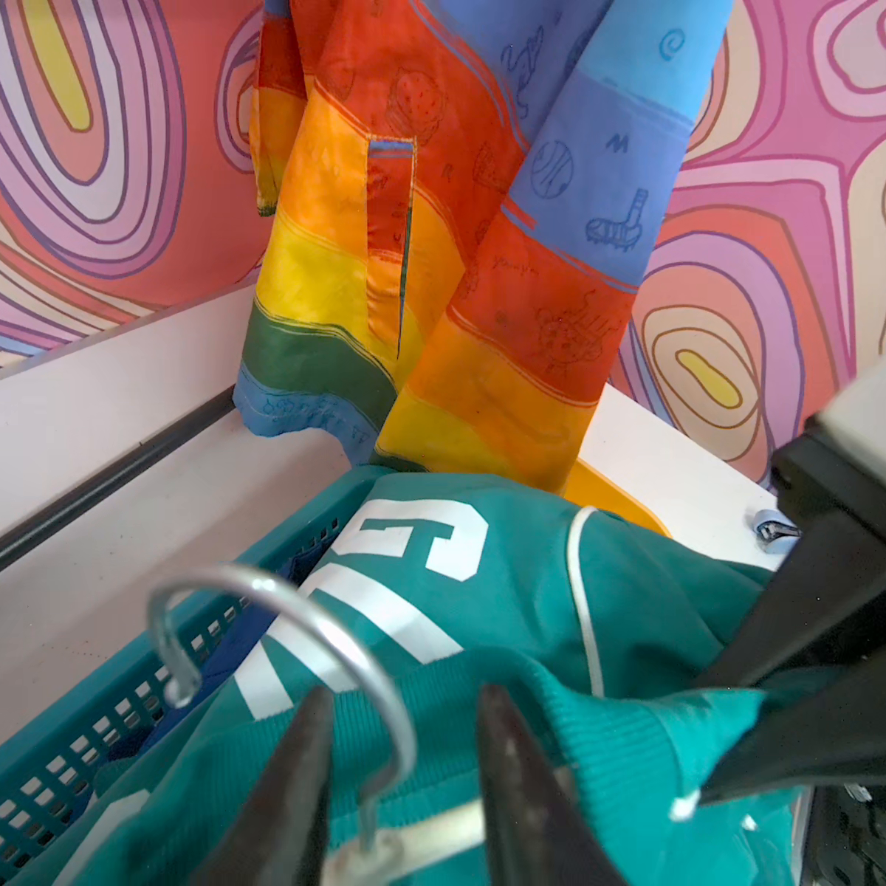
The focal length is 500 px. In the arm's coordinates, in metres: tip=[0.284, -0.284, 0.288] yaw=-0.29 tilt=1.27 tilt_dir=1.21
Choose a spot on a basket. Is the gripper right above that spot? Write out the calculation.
Basket: at (9, 807)
Where the gripper would land: below the image
Offset right in the image ~ -0.144 m
Offset up in the image ~ 0.020 m
Image right, in the arm's axes = (cos(yaw), sin(yaw)) = (cos(-0.29), sin(-0.29)) = (0.958, -0.286)
Image up, in the arm's axes = (-sin(yaw), cos(yaw)) = (0.286, 0.958)
Move = offset right * image right + offset up * image up = -0.144 * (0.958, -0.286) + 0.020 * (0.286, 0.958) = (-0.132, 0.060) m
New position = tip + move = (0.284, -0.284) + (-0.132, 0.060) = (0.152, -0.224) m
Distance to move = sqrt((-0.132)**2 + 0.060**2) = 0.145 m
Lined up (within 0.02 m)? 0.145 >= 0.02, so no
